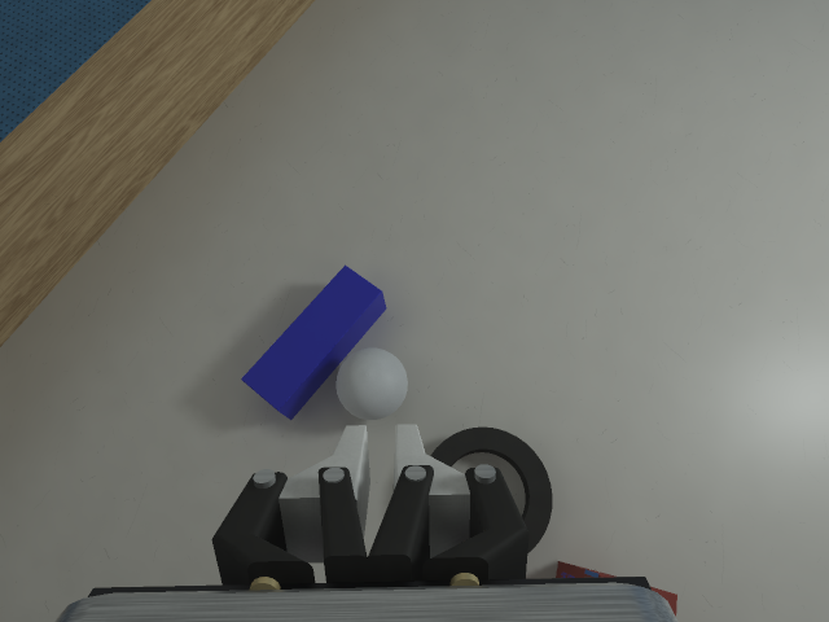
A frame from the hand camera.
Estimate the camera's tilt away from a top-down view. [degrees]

23°

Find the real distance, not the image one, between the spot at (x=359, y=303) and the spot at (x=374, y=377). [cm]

8.4cm

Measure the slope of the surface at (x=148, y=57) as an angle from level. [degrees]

90°

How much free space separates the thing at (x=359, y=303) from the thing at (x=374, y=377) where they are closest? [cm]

1.5cm

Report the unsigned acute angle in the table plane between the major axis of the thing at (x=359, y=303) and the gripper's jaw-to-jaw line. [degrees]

51°

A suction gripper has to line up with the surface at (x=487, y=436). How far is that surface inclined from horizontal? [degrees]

0°

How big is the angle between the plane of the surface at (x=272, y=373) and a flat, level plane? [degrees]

0°

